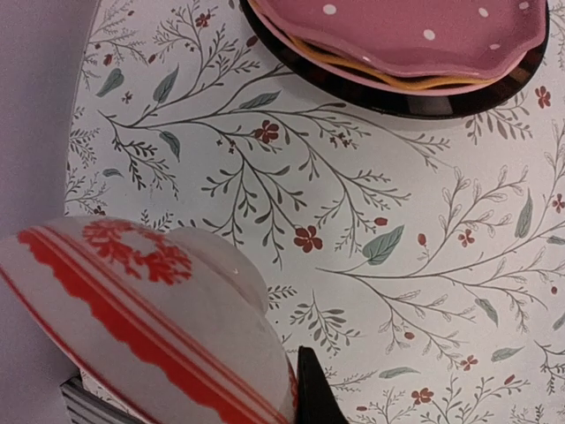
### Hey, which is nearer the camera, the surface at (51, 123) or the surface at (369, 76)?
The surface at (369, 76)

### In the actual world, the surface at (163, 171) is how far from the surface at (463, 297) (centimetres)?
About 23.7 centimetres

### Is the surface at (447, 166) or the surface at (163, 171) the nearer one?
The surface at (447, 166)

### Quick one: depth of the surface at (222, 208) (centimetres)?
About 20.7 centimetres

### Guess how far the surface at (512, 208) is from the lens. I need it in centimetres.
About 16.6 centimetres

